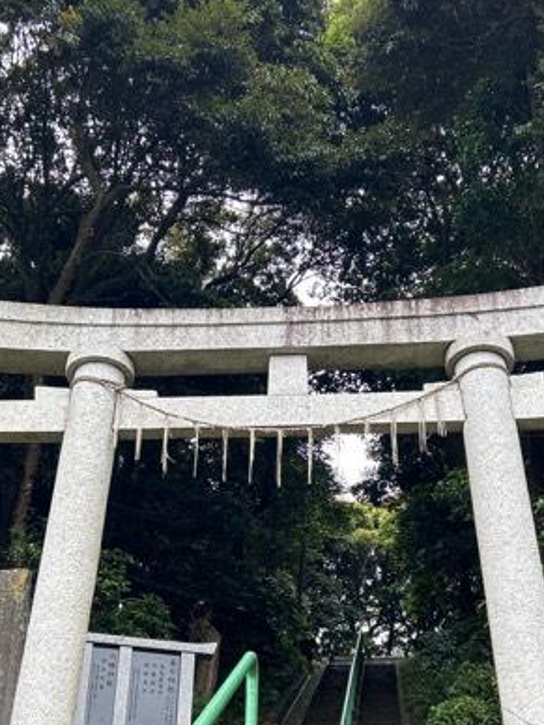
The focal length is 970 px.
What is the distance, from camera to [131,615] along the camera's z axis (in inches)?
433

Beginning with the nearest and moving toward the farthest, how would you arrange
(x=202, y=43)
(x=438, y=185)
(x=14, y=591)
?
(x=14, y=591) < (x=202, y=43) < (x=438, y=185)

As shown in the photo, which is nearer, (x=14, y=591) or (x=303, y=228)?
(x=14, y=591)

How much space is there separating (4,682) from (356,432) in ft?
10.1

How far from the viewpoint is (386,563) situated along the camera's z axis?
22990 mm

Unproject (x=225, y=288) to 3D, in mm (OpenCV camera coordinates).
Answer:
(-742, -1135, 15732)

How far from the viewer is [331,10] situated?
57.6 feet

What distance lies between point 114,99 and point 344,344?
23.8 feet

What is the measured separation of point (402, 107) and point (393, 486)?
24.3 feet

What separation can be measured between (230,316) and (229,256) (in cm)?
841

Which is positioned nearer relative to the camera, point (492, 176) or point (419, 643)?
point (492, 176)

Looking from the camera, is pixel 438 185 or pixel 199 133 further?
pixel 438 185

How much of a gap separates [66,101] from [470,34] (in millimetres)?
5469

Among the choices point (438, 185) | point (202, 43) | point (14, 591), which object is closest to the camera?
point (14, 591)

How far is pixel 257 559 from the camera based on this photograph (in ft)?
48.0

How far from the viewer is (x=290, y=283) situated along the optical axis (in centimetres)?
1618

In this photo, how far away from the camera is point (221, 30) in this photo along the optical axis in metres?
13.1

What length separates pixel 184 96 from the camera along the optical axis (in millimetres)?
13115

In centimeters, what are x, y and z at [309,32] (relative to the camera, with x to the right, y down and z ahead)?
(60, -511, 1599)

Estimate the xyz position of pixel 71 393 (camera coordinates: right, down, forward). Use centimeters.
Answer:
(-149, 25, 729)

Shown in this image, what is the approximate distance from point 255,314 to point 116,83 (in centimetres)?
668

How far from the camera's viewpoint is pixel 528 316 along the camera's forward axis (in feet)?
24.4

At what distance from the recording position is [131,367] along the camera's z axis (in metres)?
7.53
